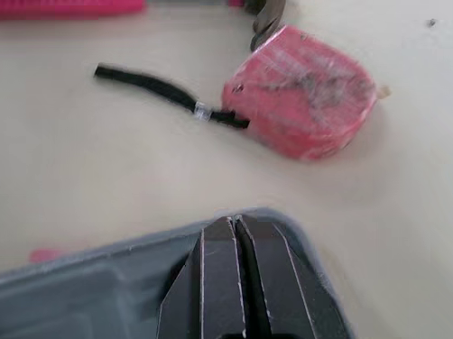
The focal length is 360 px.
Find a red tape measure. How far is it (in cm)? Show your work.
Position in the image: (303, 81)
Opposite edges: (253, 53), (352, 138)
Apparent span = sqrt((352 - 253)^2 + (138 - 53)^2) = 130 px
Real span: about 5.5 cm
Depth = focal length * real span / apparent span = 360 * 5.5 / 130 = 15.2 cm
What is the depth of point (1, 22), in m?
0.18
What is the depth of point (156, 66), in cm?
16.2
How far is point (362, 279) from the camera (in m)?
0.12
